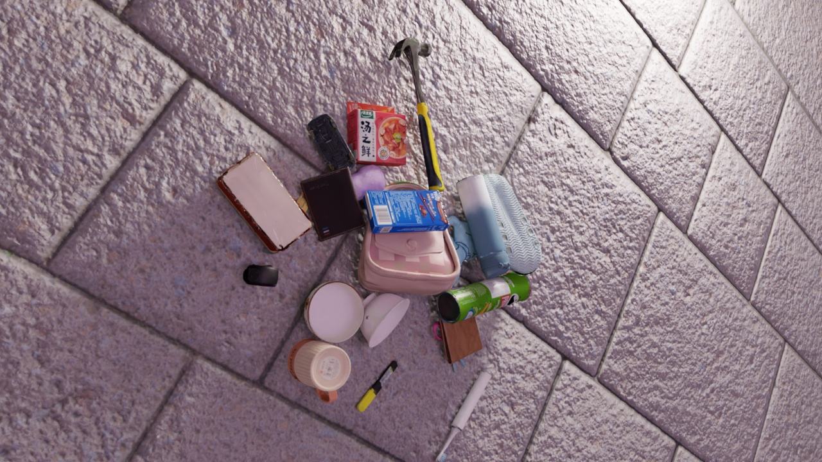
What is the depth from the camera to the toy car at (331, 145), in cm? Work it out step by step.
Edge pixels: (315, 117), (343, 168)
True size parallel to the image plane ≈ 11.1 cm
Apparent size = √((343 - 315)² + (168 - 117)²) = 58 px
Focal length ≈ 590 px
Depth = focal length · true size / apparent size = 590 · 11.1 / 58 = 112.9 cm
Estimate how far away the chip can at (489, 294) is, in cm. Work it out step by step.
Edge pixels: (437, 311), (529, 282)
True size parallel to the image plane ≈ 20.8 cm
Apparent size = √((529 - 437)² + (311 - 282)²) = 96 px
Depth = focal length · true size / apparent size = 590 · 20.8 / 96 = 127.8 cm
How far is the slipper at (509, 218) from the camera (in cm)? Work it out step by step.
Edge pixels: (500, 175), (528, 274)
True size parallel to the image plane ≈ 23.4 cm
Apparent size = √((528 - 500)² + (274 - 175)²) = 103 px
Depth = focal length · true size / apparent size = 590 · 23.4 / 103 = 134.0 cm
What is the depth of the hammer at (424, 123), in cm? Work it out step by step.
Edge pixels: (414, 37), (429, 188)
True size parallel to the image plane ≈ 31.2 cm
Apparent size = √((429 - 414)² + (188 - 37)²) = 152 px
Depth = focal length · true size / apparent size = 590 · 31.2 / 152 = 121.1 cm
